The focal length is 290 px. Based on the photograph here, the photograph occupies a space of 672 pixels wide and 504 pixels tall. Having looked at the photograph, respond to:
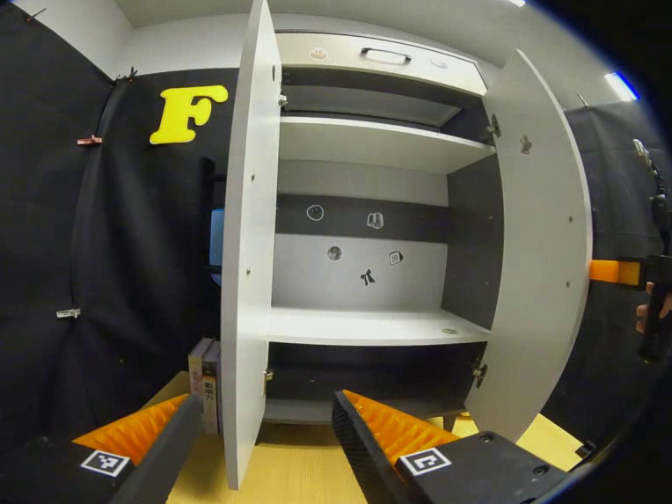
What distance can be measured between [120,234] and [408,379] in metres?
1.070

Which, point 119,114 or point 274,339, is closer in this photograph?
point 274,339

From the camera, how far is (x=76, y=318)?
0.634 meters

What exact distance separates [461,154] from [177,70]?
1.144 meters

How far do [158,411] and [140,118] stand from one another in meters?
1.170

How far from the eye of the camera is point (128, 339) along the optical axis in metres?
0.773

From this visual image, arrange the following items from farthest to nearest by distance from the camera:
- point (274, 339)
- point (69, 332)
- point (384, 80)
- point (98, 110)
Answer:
point (98, 110) > point (69, 332) > point (384, 80) > point (274, 339)

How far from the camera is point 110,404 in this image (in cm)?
68.9

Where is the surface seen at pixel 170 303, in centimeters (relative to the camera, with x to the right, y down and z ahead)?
(-56.9, 20.6, 83.7)

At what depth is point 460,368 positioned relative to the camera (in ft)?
1.968

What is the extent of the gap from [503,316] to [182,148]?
1117 mm

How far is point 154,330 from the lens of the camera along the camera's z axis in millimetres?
815

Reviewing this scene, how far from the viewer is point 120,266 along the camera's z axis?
773 millimetres

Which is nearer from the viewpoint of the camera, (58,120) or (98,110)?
(58,120)

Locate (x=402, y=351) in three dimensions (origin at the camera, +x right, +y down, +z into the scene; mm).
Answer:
(210, 323, 771)

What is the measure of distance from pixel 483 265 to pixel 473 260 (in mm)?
48

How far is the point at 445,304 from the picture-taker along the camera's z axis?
2.560ft

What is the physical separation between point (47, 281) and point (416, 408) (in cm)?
112.4

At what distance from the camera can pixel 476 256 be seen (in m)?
0.646

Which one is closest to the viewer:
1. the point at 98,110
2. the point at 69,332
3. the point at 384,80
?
the point at 384,80

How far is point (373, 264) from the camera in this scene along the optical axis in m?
0.779

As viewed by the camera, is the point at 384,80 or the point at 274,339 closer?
the point at 274,339

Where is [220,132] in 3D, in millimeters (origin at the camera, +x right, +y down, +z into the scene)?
(-397, -513, 889)
